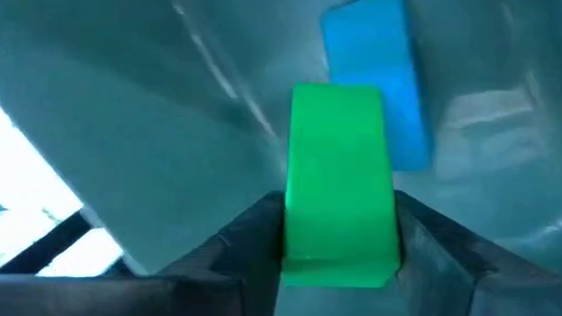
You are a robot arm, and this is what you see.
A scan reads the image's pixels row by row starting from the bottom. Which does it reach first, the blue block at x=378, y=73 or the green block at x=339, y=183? the green block
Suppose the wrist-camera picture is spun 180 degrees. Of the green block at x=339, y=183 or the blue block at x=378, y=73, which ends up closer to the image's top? the green block
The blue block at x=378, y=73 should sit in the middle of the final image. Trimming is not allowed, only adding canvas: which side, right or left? right
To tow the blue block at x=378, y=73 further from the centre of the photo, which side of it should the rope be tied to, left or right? right
